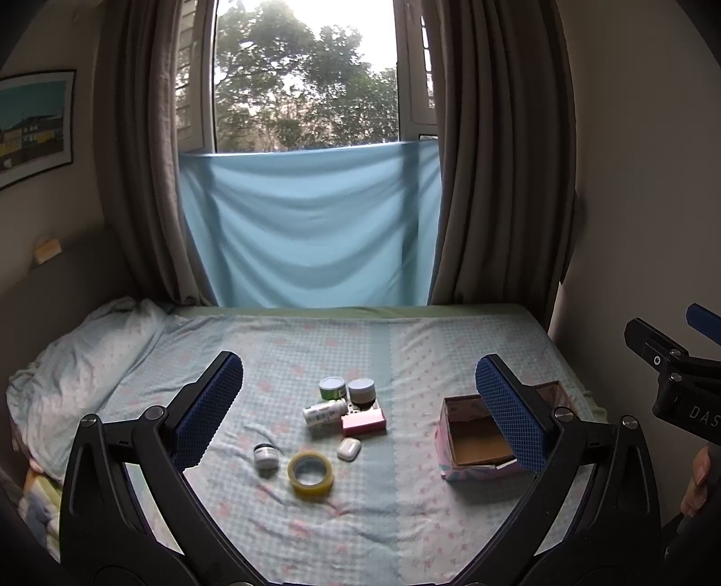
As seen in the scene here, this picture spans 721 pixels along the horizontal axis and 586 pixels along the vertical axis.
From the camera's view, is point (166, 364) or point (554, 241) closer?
point (166, 364)

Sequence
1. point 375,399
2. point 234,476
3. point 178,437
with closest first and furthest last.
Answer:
point 178,437 < point 234,476 < point 375,399

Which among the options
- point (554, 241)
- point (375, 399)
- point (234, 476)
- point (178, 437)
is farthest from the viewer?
point (554, 241)

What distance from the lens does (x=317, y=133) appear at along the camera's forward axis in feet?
3.46

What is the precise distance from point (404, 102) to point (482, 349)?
98.2 centimetres

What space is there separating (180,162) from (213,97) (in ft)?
1.14

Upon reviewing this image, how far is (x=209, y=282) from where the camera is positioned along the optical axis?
1315mm

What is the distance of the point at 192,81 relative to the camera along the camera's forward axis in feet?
2.93

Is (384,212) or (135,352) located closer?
(135,352)

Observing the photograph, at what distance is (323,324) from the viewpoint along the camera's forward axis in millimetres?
991

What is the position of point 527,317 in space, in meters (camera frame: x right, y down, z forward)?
(0.646, 0.163, 0.935)

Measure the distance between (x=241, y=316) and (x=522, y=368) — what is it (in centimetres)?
103.9

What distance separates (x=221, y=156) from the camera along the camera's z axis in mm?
1060

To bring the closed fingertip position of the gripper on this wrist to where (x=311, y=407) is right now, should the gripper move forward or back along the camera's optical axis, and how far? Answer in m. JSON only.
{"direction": "forward", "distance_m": 0.474}

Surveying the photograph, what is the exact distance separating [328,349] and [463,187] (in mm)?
714

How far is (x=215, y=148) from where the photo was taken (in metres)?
1.08

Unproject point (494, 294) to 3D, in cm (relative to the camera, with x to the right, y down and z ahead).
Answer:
(56.3, 8.0, 108.3)

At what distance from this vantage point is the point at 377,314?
3.367 ft

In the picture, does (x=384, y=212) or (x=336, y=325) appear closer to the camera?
(x=336, y=325)

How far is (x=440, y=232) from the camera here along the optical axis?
1.01 m

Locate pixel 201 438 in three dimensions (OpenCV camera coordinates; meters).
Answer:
(-0.057, 0.059, 0.075)

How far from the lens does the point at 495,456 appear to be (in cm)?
48.4

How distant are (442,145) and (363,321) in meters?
0.70

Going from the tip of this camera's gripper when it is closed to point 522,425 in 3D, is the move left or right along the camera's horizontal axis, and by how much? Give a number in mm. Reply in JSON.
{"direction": "right", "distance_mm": 56}

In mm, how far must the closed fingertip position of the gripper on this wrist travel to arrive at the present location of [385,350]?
766

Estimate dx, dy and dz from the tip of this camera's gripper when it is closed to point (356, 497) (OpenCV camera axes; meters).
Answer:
(-0.009, 0.423, 0.308)

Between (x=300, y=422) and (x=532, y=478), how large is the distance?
23.05 inches
